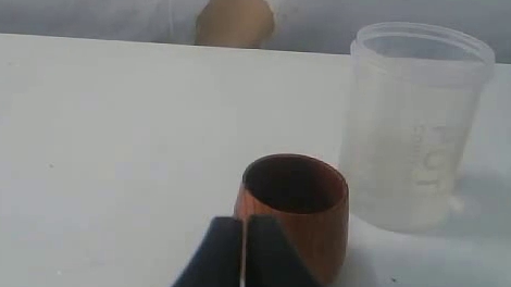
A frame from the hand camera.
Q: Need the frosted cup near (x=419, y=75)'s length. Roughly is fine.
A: 166 millimetres
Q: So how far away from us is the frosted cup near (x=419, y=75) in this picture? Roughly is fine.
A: 362 millimetres
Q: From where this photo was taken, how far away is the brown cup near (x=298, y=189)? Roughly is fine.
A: 374 millimetres
